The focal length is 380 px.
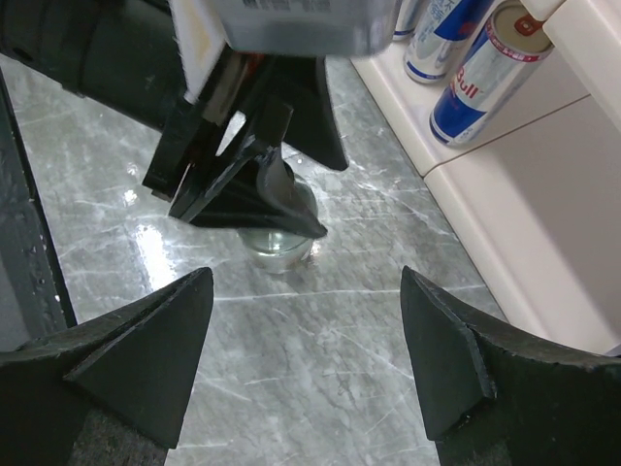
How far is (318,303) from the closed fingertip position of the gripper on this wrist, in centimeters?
22.5

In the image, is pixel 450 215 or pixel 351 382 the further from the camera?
pixel 450 215

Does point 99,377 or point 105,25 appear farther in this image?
point 105,25

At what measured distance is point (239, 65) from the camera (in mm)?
129

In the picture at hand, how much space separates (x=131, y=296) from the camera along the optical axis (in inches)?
14.07

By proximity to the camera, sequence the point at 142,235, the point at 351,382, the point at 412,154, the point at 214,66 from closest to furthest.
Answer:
1. the point at 214,66
2. the point at 351,382
3. the point at 142,235
4. the point at 412,154

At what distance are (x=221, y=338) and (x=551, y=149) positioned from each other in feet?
1.282

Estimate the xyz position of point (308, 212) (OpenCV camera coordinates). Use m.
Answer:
(-0.005, -0.010, 0.209)

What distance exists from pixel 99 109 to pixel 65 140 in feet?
0.157

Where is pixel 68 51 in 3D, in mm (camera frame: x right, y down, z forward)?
(-88, -63, 133)

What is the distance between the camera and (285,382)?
34.6cm

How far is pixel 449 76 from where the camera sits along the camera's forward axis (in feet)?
1.332

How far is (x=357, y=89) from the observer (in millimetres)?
435

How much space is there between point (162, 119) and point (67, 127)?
32.8 centimetres

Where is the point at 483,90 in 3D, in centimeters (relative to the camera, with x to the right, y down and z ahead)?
(13.7, -11.6, 31.3)

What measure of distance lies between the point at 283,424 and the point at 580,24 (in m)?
0.354

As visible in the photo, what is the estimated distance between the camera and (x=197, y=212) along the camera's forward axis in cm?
18.2

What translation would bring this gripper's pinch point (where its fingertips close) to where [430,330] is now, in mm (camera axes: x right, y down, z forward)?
(37, 9, -43)

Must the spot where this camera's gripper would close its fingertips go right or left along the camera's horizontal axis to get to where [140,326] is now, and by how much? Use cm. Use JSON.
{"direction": "left", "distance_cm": 3.7}

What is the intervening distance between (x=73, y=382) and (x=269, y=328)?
299mm

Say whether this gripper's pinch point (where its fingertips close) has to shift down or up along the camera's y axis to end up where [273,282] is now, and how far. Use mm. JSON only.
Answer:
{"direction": "down", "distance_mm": 31}

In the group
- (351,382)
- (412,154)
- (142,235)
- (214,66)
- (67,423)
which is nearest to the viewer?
(67,423)

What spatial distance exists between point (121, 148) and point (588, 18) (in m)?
0.400

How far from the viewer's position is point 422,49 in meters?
0.379

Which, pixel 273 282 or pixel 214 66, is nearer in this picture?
pixel 214 66

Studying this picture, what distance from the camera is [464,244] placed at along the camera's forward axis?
0.387 m

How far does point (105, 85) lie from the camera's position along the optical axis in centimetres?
14.1
